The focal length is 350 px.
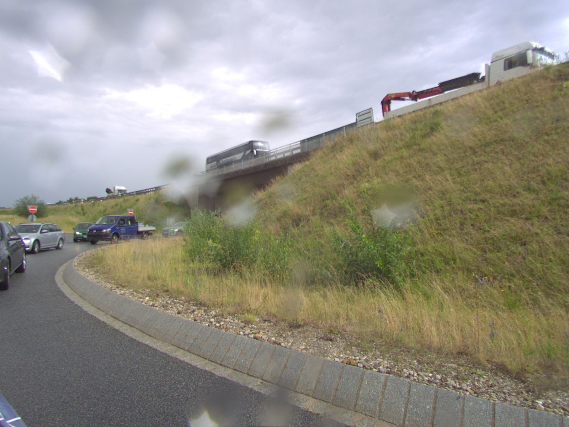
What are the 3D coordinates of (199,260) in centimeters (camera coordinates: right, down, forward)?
(-221, 118, 909)

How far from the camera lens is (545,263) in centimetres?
594

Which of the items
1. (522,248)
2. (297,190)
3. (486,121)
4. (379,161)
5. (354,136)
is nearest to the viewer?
(522,248)

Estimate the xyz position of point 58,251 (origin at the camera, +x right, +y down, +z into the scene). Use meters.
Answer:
(-11.53, 1.90, 17.53)

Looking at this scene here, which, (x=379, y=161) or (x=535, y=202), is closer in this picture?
(x=535, y=202)

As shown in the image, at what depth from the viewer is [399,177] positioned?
11902 mm

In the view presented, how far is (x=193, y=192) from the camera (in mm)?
48782

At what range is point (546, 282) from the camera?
18.7 ft

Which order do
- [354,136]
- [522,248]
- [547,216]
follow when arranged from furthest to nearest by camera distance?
[354,136] > [547,216] > [522,248]

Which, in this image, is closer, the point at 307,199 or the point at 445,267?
the point at 445,267

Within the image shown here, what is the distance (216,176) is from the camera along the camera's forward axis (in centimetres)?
4215

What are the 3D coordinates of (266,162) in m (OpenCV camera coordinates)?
(-1.68, -4.56, 32.85)

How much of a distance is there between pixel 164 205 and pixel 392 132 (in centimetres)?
3937

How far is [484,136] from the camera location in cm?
1102

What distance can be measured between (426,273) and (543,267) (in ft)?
5.83

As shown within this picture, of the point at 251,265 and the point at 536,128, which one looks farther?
the point at 536,128

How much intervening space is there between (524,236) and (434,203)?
9.05 ft

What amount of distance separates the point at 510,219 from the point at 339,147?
13.3 m

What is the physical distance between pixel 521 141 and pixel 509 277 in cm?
567

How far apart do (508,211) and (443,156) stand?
4201mm

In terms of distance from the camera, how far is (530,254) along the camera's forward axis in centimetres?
635

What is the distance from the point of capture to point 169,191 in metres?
52.4

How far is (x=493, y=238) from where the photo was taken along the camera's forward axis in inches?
277
